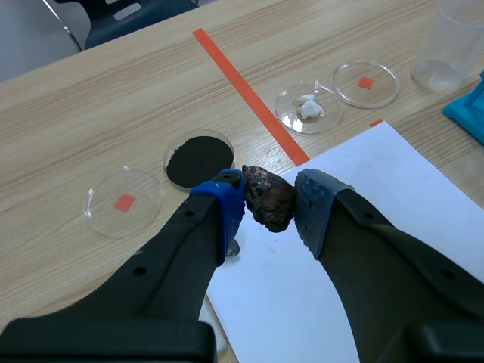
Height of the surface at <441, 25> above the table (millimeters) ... 74
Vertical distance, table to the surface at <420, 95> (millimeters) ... 0
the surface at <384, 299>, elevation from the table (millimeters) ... 218
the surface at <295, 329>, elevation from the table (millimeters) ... 0
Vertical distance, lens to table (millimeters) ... 306
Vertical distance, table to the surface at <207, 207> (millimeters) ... 215
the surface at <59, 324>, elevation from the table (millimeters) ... 254
